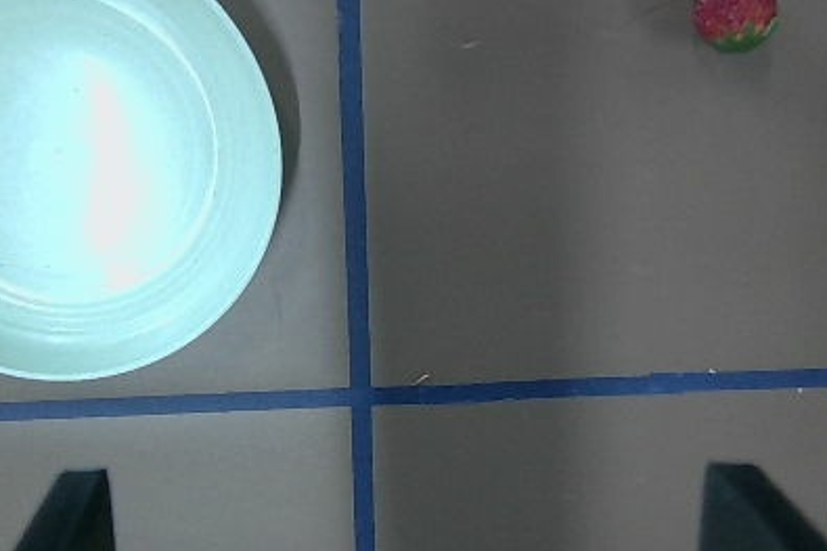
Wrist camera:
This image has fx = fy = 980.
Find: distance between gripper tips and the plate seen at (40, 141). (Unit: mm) 312mm.
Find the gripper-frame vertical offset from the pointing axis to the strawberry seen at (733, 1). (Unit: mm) Up: 87mm.
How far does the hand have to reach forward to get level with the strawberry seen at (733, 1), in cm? 25.5cm.
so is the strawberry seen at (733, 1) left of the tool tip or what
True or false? False.
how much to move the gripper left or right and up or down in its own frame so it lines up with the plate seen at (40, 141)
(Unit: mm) Left: 146mm; up: 29mm.
